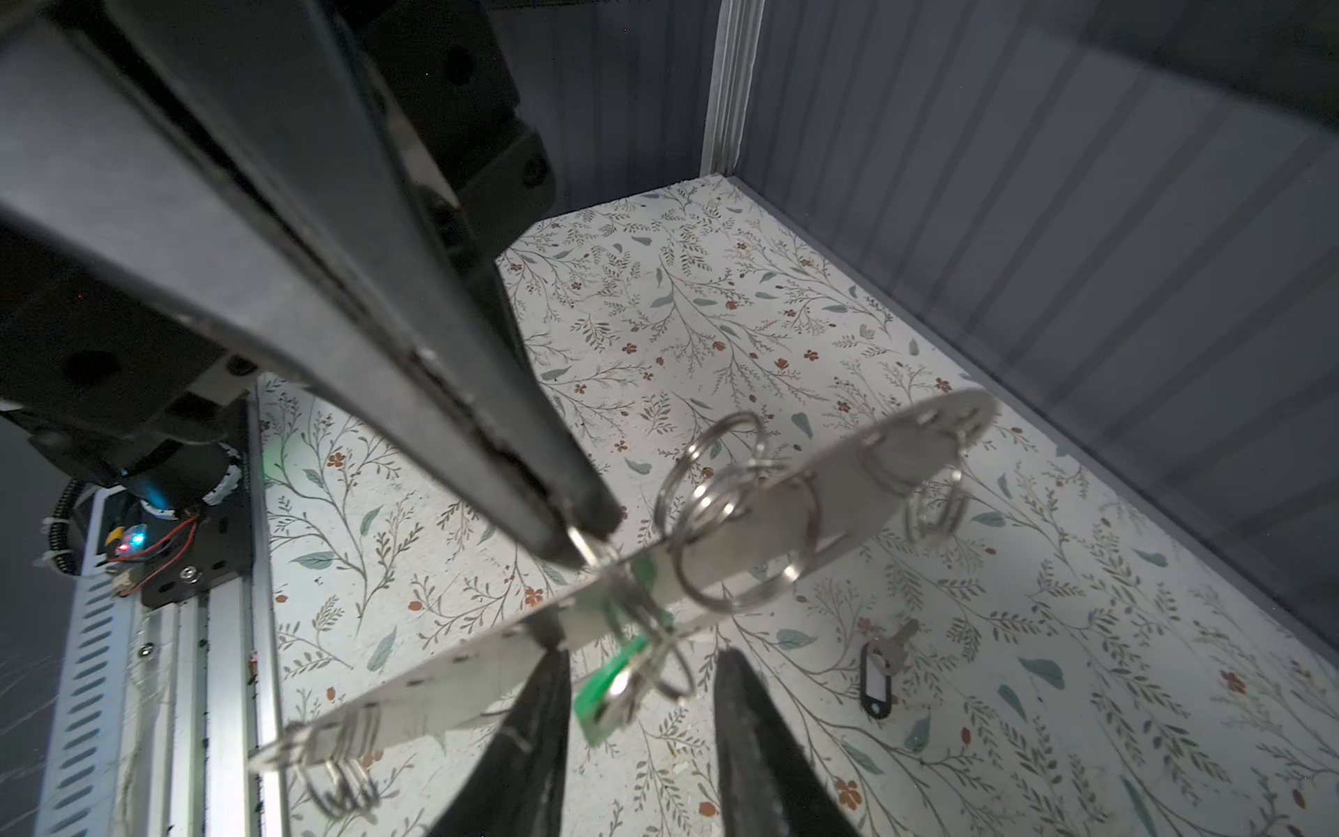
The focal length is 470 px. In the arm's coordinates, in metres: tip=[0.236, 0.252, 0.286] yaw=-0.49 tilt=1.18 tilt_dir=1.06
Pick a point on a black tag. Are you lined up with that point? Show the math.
Black tag: at (872, 674)
Where the gripper would land if it went straight down: (618, 791)
Gap right in the image: about 0.187 m
Gap up in the image: about 0.064 m
Image right, in the arm's axes = (cos(yaw), sin(yaw)) = (cos(-0.49), sin(-0.49)) = (0.882, -0.471)
Image up, in the arm's axes = (-sin(yaw), cos(yaw)) = (0.471, 0.882)
Move = gap right * image right + gap up * image up = 0.187 * (0.882, -0.471) + 0.064 * (0.471, 0.882) = (0.195, -0.032) m
New position = tip + move = (0.236, 0.252) + (0.195, -0.032) = (0.431, 0.220) m
Length of the move = sqrt(0.195^2 + (-0.032)^2) = 0.198 m
Lined up (within 0.02 m)? 0.198 >= 0.02, so no
